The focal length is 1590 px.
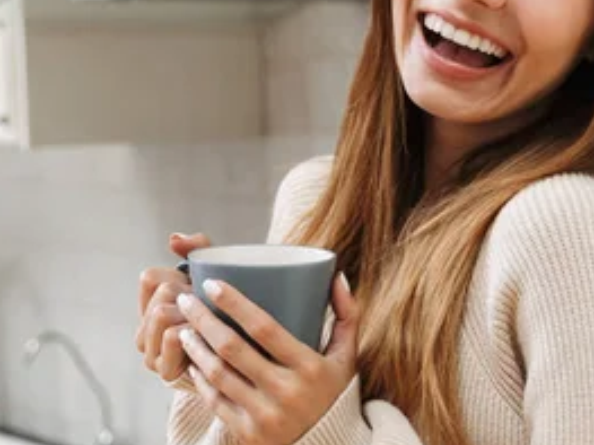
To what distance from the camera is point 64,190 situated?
2.85 metres

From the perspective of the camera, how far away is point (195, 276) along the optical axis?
1.05 m

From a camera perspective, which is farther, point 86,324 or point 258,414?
point 86,324

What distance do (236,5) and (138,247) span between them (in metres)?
0.59

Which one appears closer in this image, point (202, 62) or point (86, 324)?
point (202, 62)

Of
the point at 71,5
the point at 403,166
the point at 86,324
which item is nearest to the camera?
the point at 403,166

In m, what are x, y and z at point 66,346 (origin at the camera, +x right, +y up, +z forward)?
(-0.39, -0.21, 2.77)

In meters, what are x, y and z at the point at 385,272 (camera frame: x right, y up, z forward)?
(0.07, -0.04, 1.23)

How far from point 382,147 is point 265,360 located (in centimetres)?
30

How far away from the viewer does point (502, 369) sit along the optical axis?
3.61 ft

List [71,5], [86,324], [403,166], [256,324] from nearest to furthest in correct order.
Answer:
[256,324], [403,166], [71,5], [86,324]

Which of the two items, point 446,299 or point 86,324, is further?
point 86,324

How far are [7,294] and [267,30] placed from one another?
94 centimetres

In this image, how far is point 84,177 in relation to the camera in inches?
110

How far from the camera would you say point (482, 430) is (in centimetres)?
111

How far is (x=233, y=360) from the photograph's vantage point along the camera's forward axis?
103cm

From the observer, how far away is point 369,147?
1.30m

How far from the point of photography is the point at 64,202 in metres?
2.85

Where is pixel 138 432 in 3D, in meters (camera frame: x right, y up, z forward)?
(-0.26, -0.34, 2.62)

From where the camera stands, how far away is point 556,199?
107cm

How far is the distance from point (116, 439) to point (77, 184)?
45 cm

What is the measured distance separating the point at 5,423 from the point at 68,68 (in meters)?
1.01

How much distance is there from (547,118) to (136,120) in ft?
3.87
